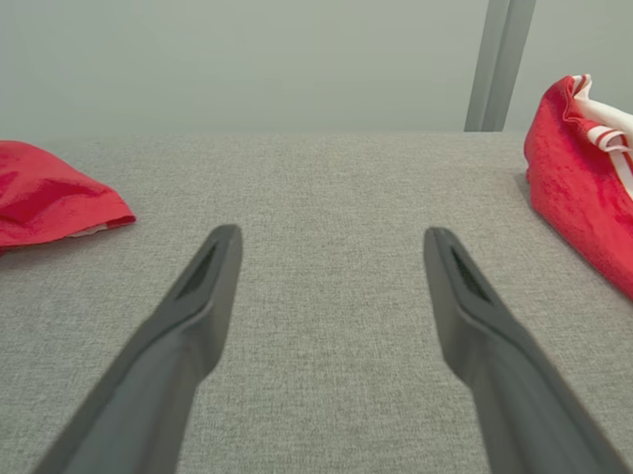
### Depth reading at the surface at <179, 96>? No need to be exact.
73 centimetres

### Say the depth of the surface at <412, 94>. No need to be exact.
74 centimetres

### distance camera the surface at <537, 233>
No need to be exact.
31 centimetres

### Measure the straight-line distance from the surface at <412, 94> to the surface at <179, 96>. No need to be exact.
38 centimetres

### What is the distance between the camera and the surface at <242, 386>? No need to be exact.
22 centimetres

